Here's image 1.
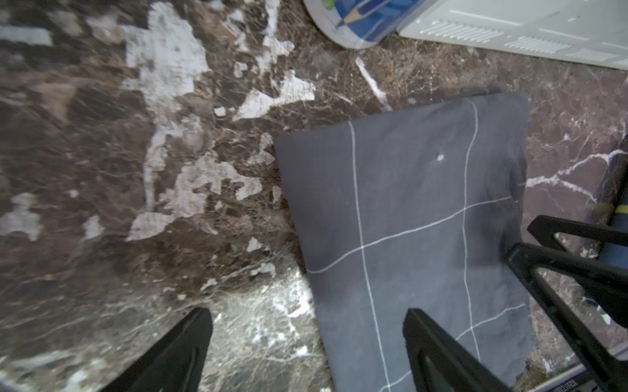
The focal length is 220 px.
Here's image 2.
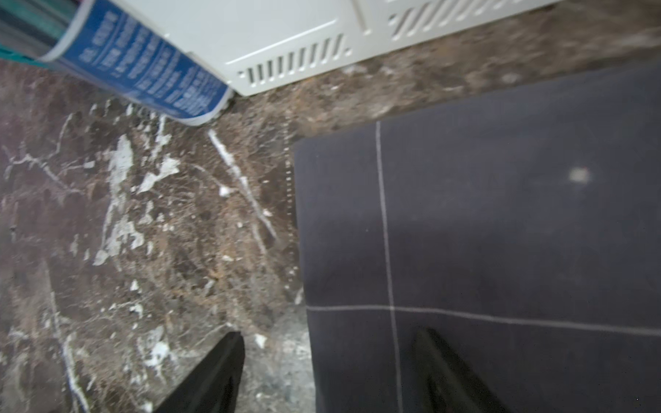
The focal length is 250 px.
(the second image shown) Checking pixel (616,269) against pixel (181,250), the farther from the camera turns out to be pixel (181,250).
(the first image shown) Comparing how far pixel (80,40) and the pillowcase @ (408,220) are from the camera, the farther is the pillowcase @ (408,220).
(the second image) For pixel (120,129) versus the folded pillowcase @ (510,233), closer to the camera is the folded pillowcase @ (510,233).
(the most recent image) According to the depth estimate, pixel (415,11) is four inches from the camera.
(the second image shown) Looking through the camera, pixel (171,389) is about six inches away.
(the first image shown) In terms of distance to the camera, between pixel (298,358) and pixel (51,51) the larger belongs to pixel (298,358).
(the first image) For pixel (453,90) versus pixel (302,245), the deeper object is pixel (453,90).
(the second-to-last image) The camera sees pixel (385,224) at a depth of five inches.
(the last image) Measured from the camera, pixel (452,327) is four inches away.
